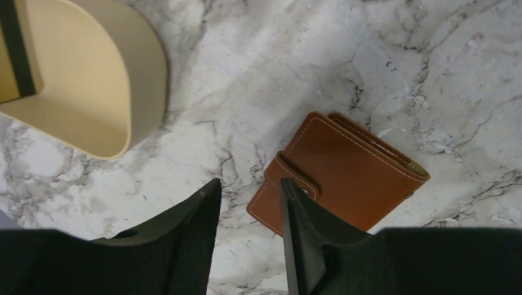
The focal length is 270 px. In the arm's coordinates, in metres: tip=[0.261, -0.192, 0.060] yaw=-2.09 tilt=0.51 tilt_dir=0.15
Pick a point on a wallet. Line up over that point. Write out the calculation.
Wallet: pixel (354, 174)
Spot straight below the gripper: (274, 147)
Offset right in the picture ≈ 0.055 m
Offset up in the picture ≈ -0.002 m
Picture right, in the arm's axes = (cos(yaw), sin(yaw)) = (cos(-2.09), sin(-2.09)) = (-0.496, -0.868)
Picture up, in the arm's axes = (-sin(yaw), cos(yaw)) = (0.868, -0.496)
Move = offset right · picture right + offset up · picture up = 0.055 · (-0.496, -0.868) + (-0.002) · (0.868, -0.496) = (-0.029, -0.047) m
New position = tip + move = (0.261, -0.192) + (-0.029, -0.047) = (0.232, -0.239) m
Length of the move = √((-0.029)² + (-0.047)²) = 0.055 m
Lined up before the move (within 0.02 m)? 0.055 ≥ 0.02, so no
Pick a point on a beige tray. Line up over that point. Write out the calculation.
Beige tray: pixel (96, 107)
Spot straight below the gripper: (274, 147)
Offset right in the picture ≈ -0.151 m
Offset up in the picture ≈ 0.015 m
Picture right, in the arm's axes = (cos(yaw), sin(yaw)) = (cos(-2.09), sin(-2.09)) = (-0.496, -0.868)
Picture up, in the arm's axes = (-sin(yaw), cos(yaw)) = (0.868, -0.496)
Move = offset right · picture right + offset up · picture up = -0.151 · (-0.496, -0.868) + 0.015 · (0.868, -0.496) = (0.088, 0.124) m
New position = tip + move = (0.261, -0.192) + (0.088, 0.124) = (0.349, -0.068) m
Length of the move = √(0.088² + 0.124²) = 0.152 m
Lined up before the move (within 0.02 m)? 0.152 ≥ 0.02, so no
